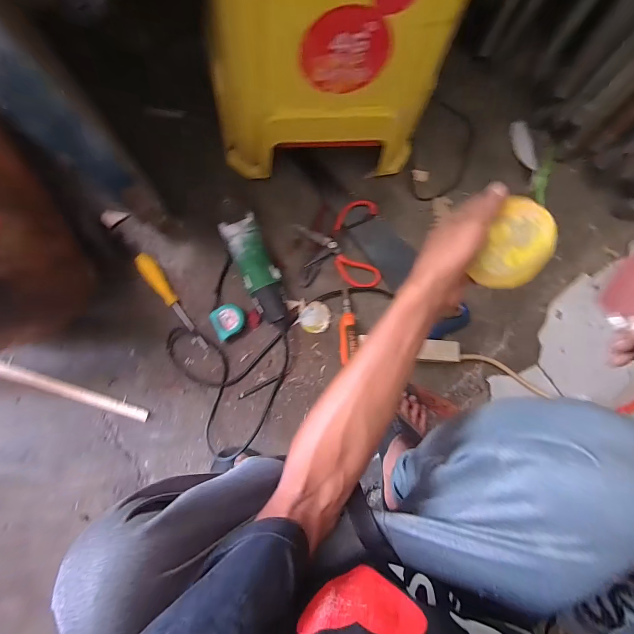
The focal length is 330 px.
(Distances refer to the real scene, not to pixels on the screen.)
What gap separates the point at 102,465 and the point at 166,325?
267 millimetres

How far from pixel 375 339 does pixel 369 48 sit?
1.241ft

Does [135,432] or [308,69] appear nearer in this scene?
[308,69]

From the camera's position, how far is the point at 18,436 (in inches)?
21.88

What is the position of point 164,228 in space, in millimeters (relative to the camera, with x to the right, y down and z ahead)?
(-306, -178, 654)

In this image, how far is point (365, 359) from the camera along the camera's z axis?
0.325 metres

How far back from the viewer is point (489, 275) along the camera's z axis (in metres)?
0.363

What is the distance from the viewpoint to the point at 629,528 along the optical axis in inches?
8.71

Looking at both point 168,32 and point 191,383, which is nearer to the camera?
point 191,383

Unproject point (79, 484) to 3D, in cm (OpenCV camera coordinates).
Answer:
(-40.6, 28.6, 55.7)

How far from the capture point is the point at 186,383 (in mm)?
611

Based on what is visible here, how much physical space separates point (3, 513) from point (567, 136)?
4.184 ft

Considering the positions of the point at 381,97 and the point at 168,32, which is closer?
the point at 381,97

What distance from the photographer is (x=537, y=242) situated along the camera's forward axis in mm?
344

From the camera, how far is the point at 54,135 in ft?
1.179

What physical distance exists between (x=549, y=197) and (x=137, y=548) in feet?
3.017

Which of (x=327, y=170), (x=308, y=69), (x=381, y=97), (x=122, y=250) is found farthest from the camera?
(x=327, y=170)

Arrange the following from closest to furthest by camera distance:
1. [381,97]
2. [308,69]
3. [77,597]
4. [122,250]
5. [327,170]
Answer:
[77,597]
[308,69]
[381,97]
[122,250]
[327,170]

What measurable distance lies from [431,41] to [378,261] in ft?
1.142

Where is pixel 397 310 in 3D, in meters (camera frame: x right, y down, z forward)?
(0.079, -0.006, 0.320)

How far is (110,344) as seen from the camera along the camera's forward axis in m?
0.599

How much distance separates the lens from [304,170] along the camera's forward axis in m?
0.671

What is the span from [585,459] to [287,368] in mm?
473
